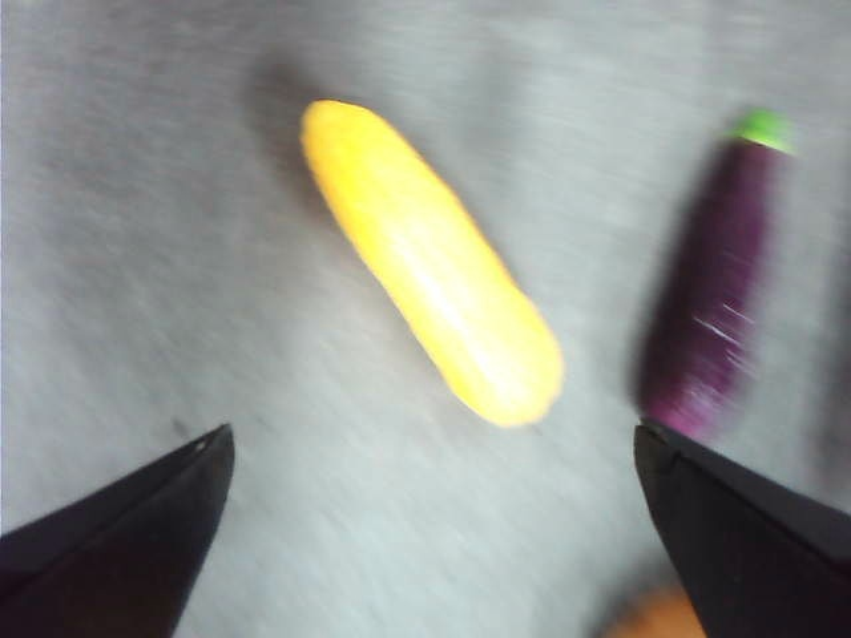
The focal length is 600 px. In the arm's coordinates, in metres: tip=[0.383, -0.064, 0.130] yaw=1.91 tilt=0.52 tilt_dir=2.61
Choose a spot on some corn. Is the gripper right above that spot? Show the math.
Corn: at (428, 262)
Spot straight below the gripper: (320, 381)
Offset right in the picture ≈ 0.029 m
Offset up in the picture ≈ 0.044 m
Picture right, in the arm's axes = (cos(yaw), sin(yaw)) = (cos(1.91), sin(1.91)) = (-0.333, 0.943)
Picture up, in the arm's axes = (-sin(yaw), cos(yaw)) = (-0.943, -0.333)
Move = offset right × picture right + offset up × picture up = 0.029 × (-0.333, 0.943) + 0.044 × (-0.943, -0.333) = (-0.051, 0.013) m
Target = tip + move = (0.383, -0.064) + (-0.051, 0.013) = (0.332, -0.051) m
Distance to move = √((-0.051)² + 0.013²) = 0.053 m
Lined up (within 0.02 m)? 0.053 ≥ 0.02, so no
